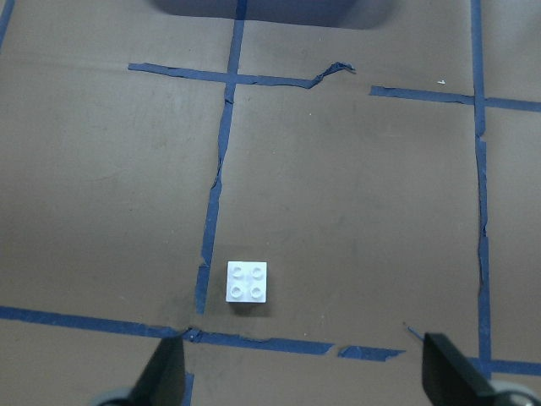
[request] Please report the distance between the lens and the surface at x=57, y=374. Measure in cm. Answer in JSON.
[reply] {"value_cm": 31.5}
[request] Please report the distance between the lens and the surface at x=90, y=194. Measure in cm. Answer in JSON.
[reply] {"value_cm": 35.2}
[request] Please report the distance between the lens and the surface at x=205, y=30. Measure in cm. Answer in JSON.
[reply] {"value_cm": 39.4}
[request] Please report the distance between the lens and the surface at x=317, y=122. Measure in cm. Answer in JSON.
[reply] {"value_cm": 36.9}
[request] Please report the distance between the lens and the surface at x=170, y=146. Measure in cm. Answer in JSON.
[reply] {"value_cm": 36.3}
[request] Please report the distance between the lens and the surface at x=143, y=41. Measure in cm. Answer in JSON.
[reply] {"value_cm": 39.0}
